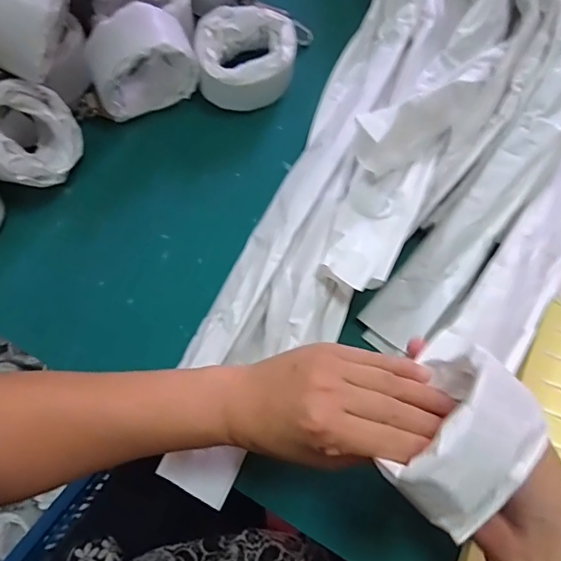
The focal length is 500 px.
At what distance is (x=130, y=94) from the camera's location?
0.505 m

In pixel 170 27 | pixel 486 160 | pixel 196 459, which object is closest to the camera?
pixel 196 459

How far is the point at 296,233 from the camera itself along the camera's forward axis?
16.18 inches

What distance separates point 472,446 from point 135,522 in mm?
593

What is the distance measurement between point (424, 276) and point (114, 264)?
10.91 inches

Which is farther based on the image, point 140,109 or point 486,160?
point 140,109

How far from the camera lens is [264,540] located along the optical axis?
461 millimetres

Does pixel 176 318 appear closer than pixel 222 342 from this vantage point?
No

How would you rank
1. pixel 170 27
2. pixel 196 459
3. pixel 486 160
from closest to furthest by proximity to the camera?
pixel 196 459
pixel 486 160
pixel 170 27

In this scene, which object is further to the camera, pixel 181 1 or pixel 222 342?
pixel 181 1

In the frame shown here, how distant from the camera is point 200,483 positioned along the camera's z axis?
38.8 centimetres

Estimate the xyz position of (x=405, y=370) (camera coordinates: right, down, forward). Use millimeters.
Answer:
(76, 55, 308)

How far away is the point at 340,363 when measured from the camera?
0.299 meters

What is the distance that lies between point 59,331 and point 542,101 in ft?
1.552

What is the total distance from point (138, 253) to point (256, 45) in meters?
0.256

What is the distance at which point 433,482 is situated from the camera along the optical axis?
0.818 ft

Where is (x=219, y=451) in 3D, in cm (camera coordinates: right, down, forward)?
(-4.8, 13.3, 39.2)

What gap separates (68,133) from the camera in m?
0.475

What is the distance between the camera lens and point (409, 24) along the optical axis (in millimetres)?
494

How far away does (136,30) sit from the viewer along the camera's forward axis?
45.4cm

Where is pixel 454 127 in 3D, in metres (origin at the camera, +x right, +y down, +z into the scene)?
(0.142, -0.125, 0.415)

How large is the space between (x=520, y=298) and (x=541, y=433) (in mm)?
130

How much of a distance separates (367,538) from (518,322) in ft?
0.613
